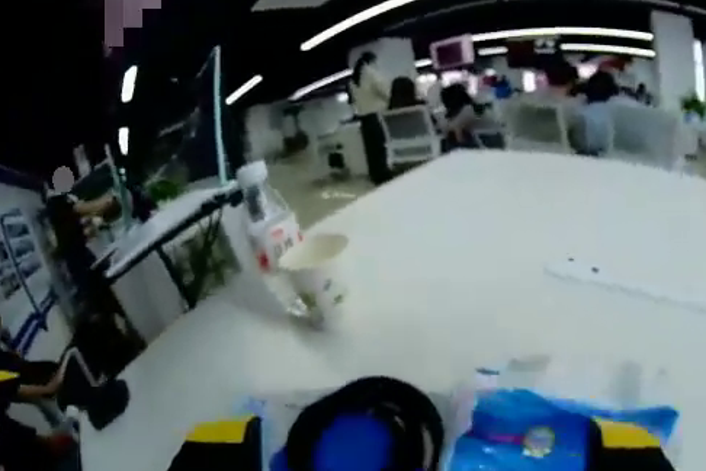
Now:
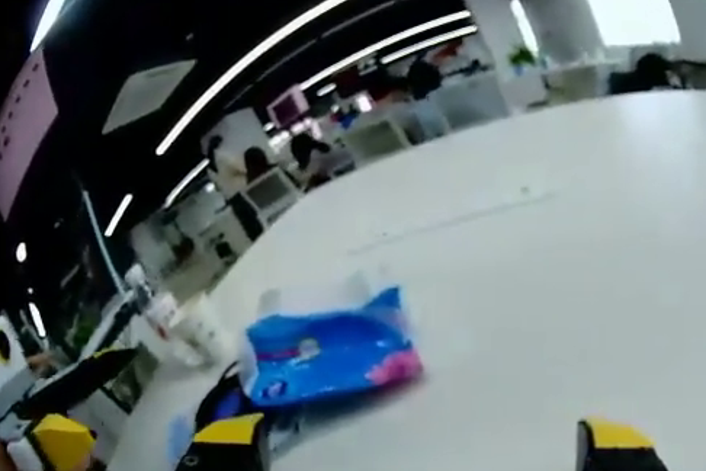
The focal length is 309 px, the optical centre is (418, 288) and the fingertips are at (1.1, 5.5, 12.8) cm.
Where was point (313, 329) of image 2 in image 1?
[557, 419]
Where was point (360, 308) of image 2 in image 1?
[621, 414]
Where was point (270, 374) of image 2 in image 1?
[474, 459]
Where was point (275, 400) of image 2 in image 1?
out of view
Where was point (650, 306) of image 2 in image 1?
out of view
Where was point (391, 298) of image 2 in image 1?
[664, 419]
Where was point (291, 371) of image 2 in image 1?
[505, 466]
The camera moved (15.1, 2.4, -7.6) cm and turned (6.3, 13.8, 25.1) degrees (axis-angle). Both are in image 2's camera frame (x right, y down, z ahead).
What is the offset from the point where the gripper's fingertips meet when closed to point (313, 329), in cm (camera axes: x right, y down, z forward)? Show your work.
In image 1: (557, 419)
Lens distortion: too large to triangulate
Depth by eye: about 23.0 cm
Right of the camera: about -8.2 cm
Down from the camera: about 3.2 cm
Offset = (right, down, depth) - fingertips = (-8.2, 3.2, 23.0) - (1.1, 5.5, 12.8) = (-9.3, -2.3, 10.2) cm
Between the fingers? no
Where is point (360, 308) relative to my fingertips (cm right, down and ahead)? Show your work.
In image 1: (621, 414)
Lens distortion: too large to triangulate
Depth by eye: about 23.6 cm
Right of the camera = (x - centre x) * depth / focal length = (360 - 418) * 23.6 / 309 = -4.4 cm
Down from the camera = (y - centre y) * depth / focal length = (308 - 288) * 23.6 / 309 = 1.5 cm
Offset = (right, down, depth) - fingertips = (-4.4, 1.5, 23.6) - (1.1, 5.5, 12.8) = (-5.5, -4.0, 10.8) cm
Between the fingers? no
